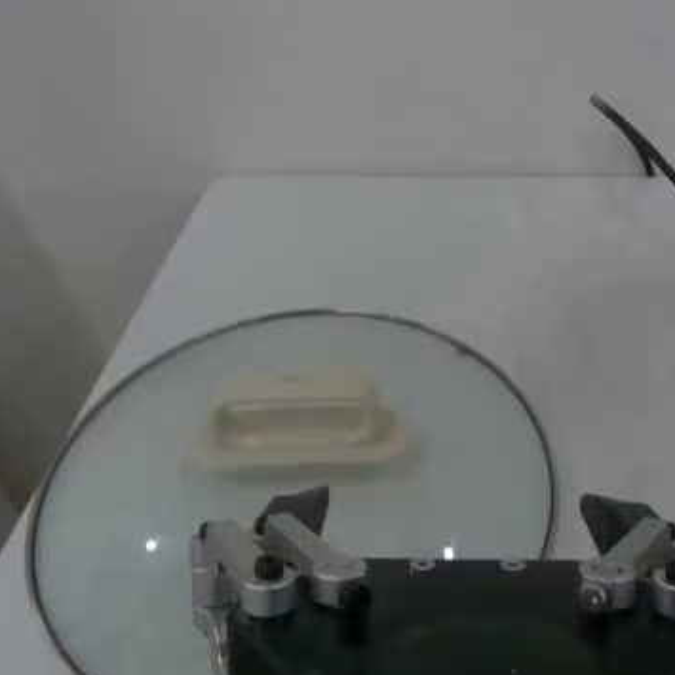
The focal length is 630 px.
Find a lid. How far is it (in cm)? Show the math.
Pixel: (139, 483)
Opposite edges: (31, 590), (510, 386)
Size in the image = √((510 - 31)² + (590 - 386)²) = 521 px
Actual size ≈ 28.5 cm
Depth = focal length × actual size / size in the image = 630 × 28.5 / 521 = 34.5 cm
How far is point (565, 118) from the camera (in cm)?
60.9
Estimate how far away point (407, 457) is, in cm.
36.6
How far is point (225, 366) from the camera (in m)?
0.417
